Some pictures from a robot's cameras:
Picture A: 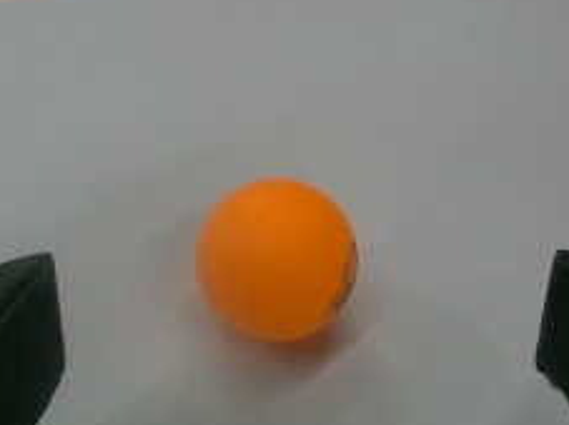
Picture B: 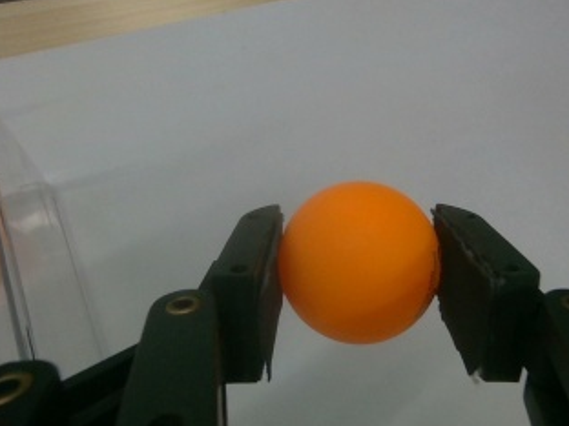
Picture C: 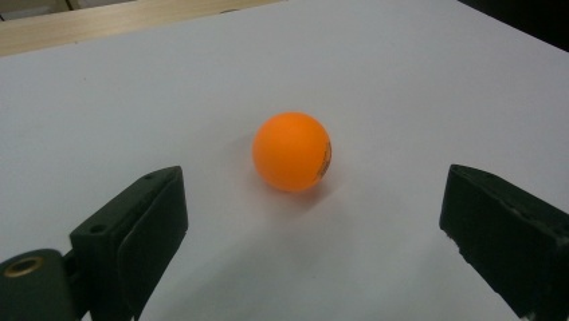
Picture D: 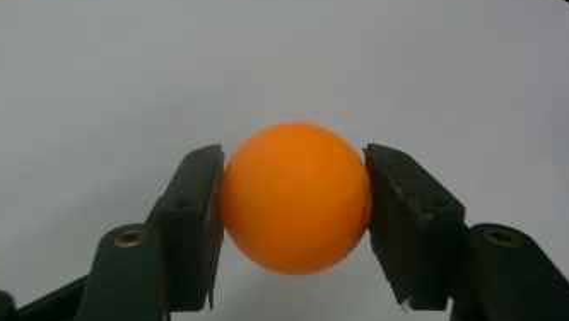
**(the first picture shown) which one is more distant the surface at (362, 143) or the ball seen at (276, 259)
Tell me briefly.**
the surface at (362, 143)

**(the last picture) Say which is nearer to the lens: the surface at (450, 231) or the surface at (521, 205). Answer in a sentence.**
The surface at (450, 231) is closest.

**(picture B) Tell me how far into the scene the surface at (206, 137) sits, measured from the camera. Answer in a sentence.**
It's roughly 25.0 cm from the lens.

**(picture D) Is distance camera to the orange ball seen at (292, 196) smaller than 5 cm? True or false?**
False.

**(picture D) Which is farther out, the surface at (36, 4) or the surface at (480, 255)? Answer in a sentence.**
The surface at (36, 4) is farther.

